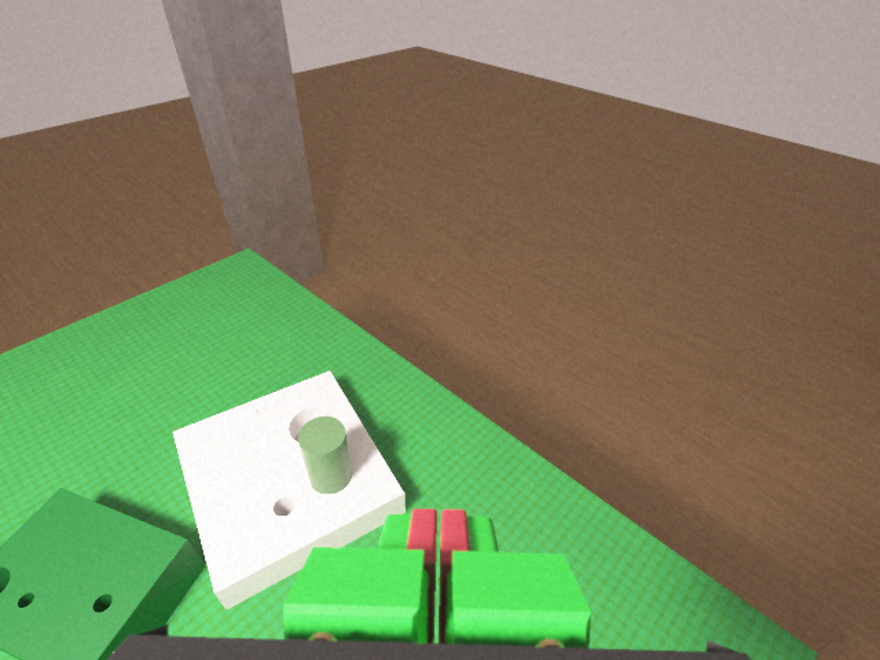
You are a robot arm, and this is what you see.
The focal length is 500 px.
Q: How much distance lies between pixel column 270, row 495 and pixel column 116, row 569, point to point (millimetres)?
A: 133
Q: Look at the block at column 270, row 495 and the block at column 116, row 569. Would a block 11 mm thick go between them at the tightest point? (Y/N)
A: N
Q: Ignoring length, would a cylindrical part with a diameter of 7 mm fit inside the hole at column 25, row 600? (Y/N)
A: Y
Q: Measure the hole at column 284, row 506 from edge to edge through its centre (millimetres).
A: 20
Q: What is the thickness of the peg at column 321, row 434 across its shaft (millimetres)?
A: 43
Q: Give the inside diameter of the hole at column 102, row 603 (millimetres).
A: 14
